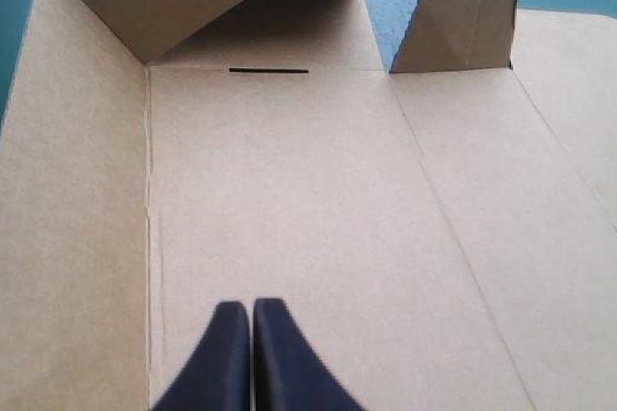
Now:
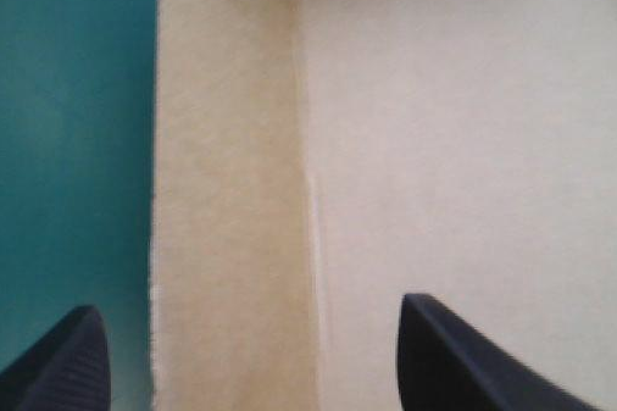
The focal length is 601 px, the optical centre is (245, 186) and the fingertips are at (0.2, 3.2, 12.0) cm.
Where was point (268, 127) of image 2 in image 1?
[115, 159]
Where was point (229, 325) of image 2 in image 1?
[58, 296]
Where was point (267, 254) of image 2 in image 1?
[105, 255]
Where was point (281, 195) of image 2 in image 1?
[123, 216]
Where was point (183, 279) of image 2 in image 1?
[14, 236]
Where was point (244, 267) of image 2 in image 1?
[79, 255]
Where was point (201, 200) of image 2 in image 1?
[43, 182]
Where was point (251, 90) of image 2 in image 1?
[102, 126]
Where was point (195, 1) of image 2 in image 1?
[59, 43]
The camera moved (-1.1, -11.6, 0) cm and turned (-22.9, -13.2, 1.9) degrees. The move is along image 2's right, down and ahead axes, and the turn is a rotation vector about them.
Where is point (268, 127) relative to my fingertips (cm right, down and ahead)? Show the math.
Match in image 1: (115, 159)
Lens distortion: small
Corrected for the turn = (115, 159) rotated by (22.9, 13.2, -1.9) degrees = (246, -95)
Shift in y = -95 - 127 = -222 px
Pixels from centre = -95 - 186 = -281 px
Depth = (focal length · move down - pixels from centre · move ahead) / shift = (601 · (-11.6) - (-281) · 0) / (-222) = (-6971.6 - 0) / (-222) = -6971.6 / (-222) = 31.4 cm
Right of the camera = (x - centre x) · depth / focal length = (268 - 245) · 31.4 / 601 = 1.2 cm
Down from the camera = (y - centre y) · depth / focal length = (127 - 186) · 31.4 / 601 = -3.1 cm
From the fingertips = (right, down, depth) - fingertips = (1.2, -3.1, 31.4) - (0.2, 3.2, 12.0) = (1.0, -6.3, 19.4) cm
Between the fingers? no
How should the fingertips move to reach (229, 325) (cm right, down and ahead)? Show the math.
Match in image 1: (58, 296)
Lens distortion: small
Corrected for the turn = (58, 296) rotated by (22.9, 13.2, -1.9) degrees = (203, 56)
Shift in y = 56 - 325 = -269 px
Pixels from centre = 56 - 186 = -130 px
Depth = (focal length · move down - pixels from centre · move ahead) / shift = (601 · (-11.6) - (-130) · 0) / (-269) = (-6971.6 - 0) / (-269) = -6971.6 / (-269) = 25.9 cm
Right of the camera = (x - centre x) · depth / focal length = (229 - 245) · 25.9 / 601 = -0.7 cm
Down from the camera = (y - centre y) · depth / focal length = (325 - 186) · 25.9 / 601 = 6.0 cm
From the fingertips = (right, down, depth) - fingertips = (-0.7, 6.0, 25.9) - (0.2, 3.2, 12.0) = (-0.9, 2.8, 13.9) cm
Between the fingers? no
